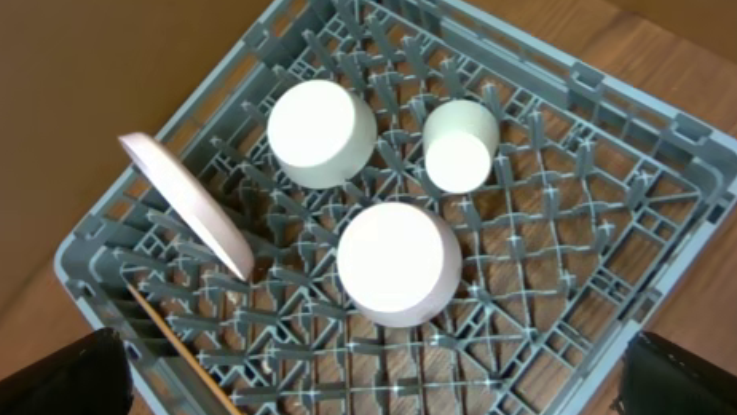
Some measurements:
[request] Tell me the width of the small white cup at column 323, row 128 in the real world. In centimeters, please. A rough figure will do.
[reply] I'd say 11 cm.
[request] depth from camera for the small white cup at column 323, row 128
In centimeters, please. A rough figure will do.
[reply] Somewhere near 53 cm.
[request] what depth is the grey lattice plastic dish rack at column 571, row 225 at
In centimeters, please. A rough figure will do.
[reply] I'd say 50 cm.
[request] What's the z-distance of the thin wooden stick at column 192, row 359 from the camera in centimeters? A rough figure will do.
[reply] Looks like 56 cm.
